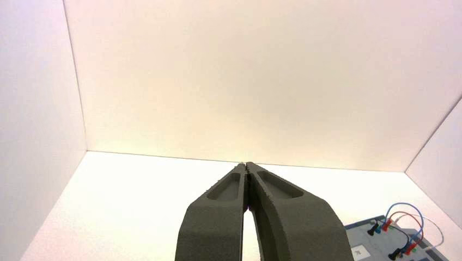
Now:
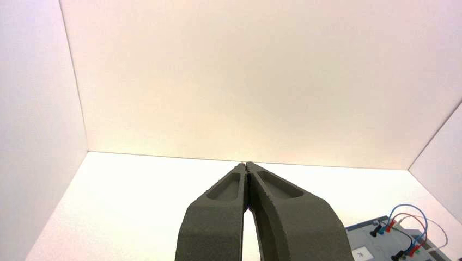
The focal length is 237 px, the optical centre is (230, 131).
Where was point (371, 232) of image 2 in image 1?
[368, 231]
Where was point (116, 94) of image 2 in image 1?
[116, 93]
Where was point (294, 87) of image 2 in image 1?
[292, 88]
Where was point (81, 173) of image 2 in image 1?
[79, 173]
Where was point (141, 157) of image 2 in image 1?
[140, 157]
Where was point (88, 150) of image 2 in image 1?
[87, 150]
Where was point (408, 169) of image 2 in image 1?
[405, 171]
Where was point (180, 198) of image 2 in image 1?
[179, 198]
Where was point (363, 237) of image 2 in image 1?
[360, 236]
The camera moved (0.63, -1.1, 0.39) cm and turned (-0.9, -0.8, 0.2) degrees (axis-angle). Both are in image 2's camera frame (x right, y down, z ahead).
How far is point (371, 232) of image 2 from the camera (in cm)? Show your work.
Match in image 1: (368, 231)
Lens distortion: small
Corrected for the turn = (368, 231) rotated by (0.9, 0.8, -0.2) degrees = (372, 227)
Parallax in y = 227 − 232 = -5 px, too small to triangulate
Depth by eye ≈ 51.7 cm
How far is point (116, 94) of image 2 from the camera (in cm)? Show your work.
Match in image 1: (116, 93)
Lens distortion: small
Corrected for the turn = (116, 93) rotated by (0.9, 0.8, -0.2) degrees = (120, 90)
Parallax in x = 120 − 116 = 4 px, too small to triangulate
Depth by eye ≈ 59.6 cm
